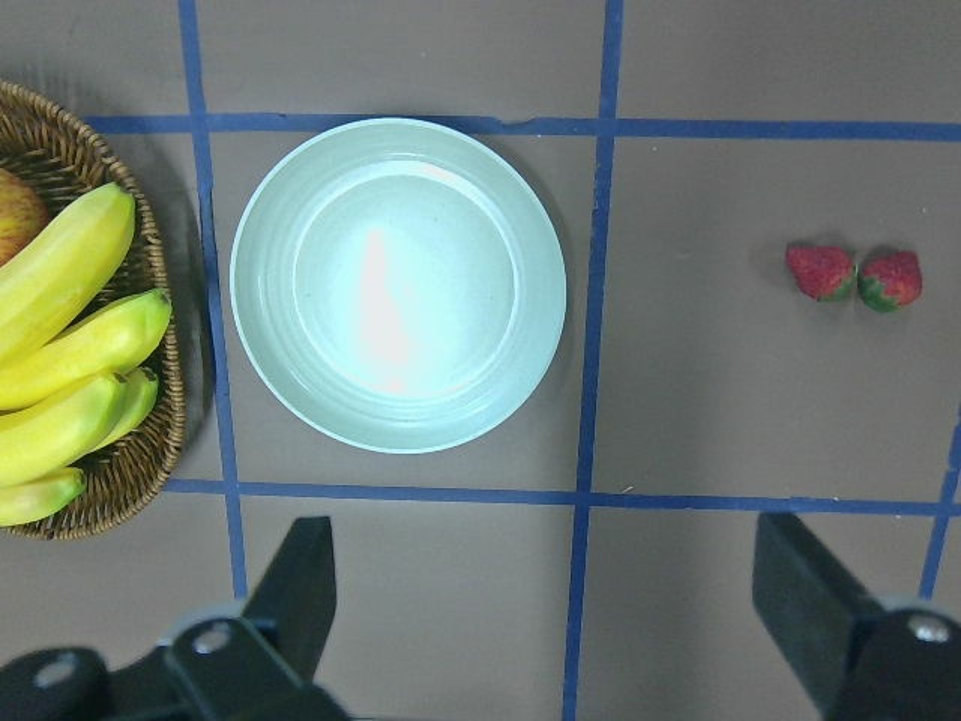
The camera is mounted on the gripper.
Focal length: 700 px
(1) Could you check whether the basket @ column 54, row 150 is right or left of the gripper in this image?
[A] right
[B] left
Solution: B
(2) which direction does the basket @ column 54, row 150 need to be dragged to reach the plate @ column 398, row 286, right or left?
[A] right
[B] left
Solution: A
(3) Which way, up or down in the image, would the plate @ column 398, row 286 have to slide to end up at the basket @ column 54, row 150?
[A] down
[B] up
Solution: B
